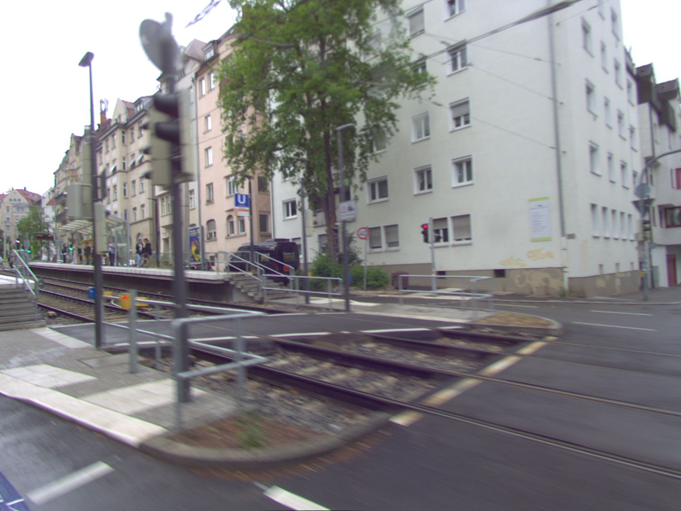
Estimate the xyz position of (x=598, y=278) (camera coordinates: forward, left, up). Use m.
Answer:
(19.28, -11.28, -0.97)

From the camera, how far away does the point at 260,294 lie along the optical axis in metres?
15.8

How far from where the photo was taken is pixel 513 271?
19450 millimetres

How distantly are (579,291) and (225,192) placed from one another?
27703mm

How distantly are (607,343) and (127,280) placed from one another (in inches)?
866

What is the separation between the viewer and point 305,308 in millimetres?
13663

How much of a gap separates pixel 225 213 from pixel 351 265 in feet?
57.3

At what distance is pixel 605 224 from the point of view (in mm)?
21138

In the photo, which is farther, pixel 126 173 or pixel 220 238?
pixel 126 173

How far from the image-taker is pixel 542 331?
27.2 feet

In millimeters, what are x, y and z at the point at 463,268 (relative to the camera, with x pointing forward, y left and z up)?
(21111, -5967, -617)

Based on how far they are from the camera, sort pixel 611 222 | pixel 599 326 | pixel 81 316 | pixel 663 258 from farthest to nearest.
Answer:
pixel 663 258
pixel 611 222
pixel 81 316
pixel 599 326

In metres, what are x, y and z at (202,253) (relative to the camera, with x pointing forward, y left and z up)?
(20.76, 6.88, 0.10)

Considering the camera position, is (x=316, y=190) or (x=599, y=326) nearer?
(x=599, y=326)

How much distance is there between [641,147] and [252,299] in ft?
89.5

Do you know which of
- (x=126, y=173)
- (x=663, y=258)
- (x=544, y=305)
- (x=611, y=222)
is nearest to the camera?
(x=544, y=305)

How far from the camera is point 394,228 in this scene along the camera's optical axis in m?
24.1

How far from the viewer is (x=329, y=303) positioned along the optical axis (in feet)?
49.1

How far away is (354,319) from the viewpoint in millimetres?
11144

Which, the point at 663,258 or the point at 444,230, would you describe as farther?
the point at 663,258

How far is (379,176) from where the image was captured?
81.0 feet

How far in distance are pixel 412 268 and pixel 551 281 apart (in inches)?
272

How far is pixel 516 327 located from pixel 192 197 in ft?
124
